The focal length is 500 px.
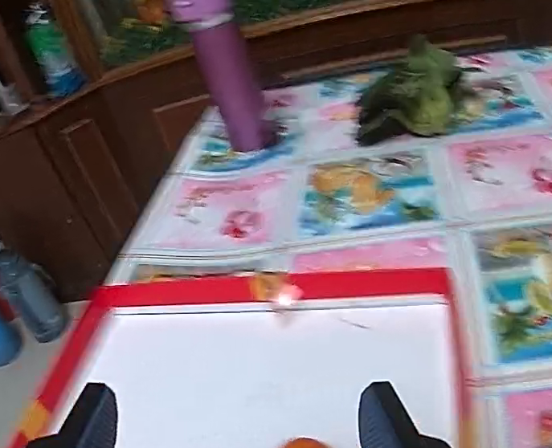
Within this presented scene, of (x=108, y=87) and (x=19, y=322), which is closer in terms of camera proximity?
(x=108, y=87)

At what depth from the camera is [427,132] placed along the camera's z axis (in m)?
0.48

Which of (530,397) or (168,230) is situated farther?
(168,230)

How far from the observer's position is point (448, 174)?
1.396ft

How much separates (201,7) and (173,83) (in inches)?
36.07

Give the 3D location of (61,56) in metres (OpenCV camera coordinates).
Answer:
(-0.623, -0.511, 1.310)

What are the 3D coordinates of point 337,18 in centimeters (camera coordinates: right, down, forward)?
(16.6, -53.8, 120.9)

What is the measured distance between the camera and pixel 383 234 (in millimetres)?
380

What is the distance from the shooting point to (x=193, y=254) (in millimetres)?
428

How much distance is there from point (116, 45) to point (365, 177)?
3.897ft

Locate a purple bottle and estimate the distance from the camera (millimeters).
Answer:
(219, 63), 522 millimeters

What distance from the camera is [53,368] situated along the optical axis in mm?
294

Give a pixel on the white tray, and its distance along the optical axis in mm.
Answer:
[206,366], 305 mm

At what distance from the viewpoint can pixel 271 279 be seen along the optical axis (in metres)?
0.32

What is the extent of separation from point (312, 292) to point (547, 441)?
176mm

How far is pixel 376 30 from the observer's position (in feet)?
3.99

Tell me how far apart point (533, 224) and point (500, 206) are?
0.04 m

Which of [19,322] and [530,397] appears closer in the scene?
[530,397]

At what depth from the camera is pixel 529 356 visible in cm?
25.3
